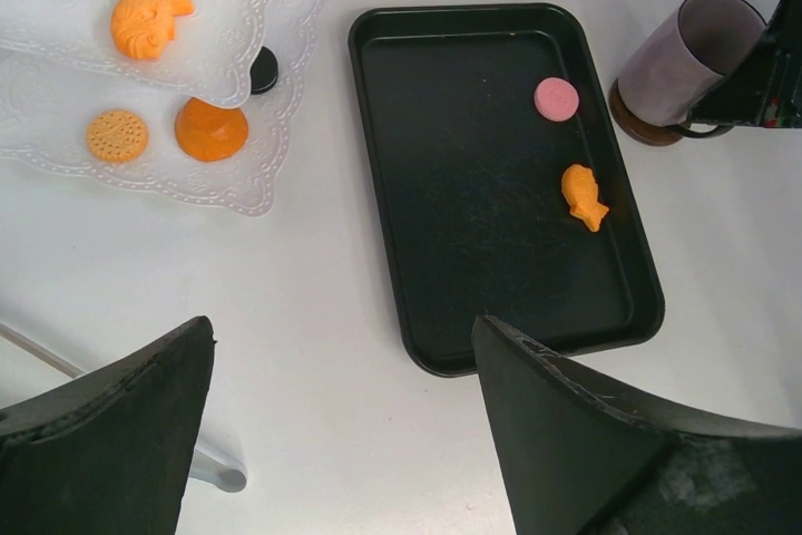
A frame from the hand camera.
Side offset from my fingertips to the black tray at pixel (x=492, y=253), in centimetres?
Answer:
13.3 centimetres to the right
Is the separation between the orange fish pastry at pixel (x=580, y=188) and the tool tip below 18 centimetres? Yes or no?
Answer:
no
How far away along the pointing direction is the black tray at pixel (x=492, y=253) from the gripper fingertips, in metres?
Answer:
0.205 metres
